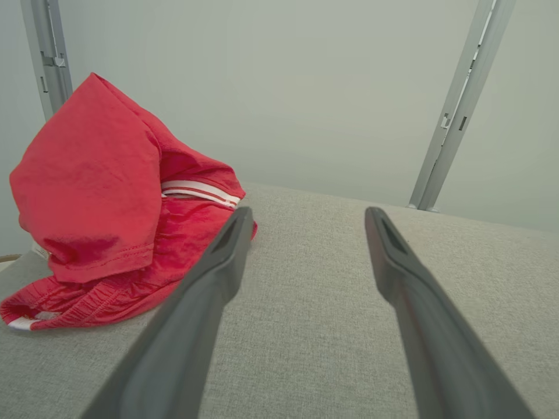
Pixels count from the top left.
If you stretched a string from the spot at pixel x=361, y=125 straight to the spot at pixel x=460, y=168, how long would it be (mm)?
Roughly 296 millimetres in a straight line.
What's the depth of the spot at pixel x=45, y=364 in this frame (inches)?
It's 8.5 inches away.
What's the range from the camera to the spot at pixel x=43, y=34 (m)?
I'd estimate 0.659 metres.
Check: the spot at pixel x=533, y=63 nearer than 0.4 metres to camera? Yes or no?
No
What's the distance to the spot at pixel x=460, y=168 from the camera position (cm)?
Roughly 72.7 centimetres from the viewpoint.
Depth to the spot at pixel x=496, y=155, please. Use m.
The spot at pixel x=496, y=155 sits about 0.695 metres away.
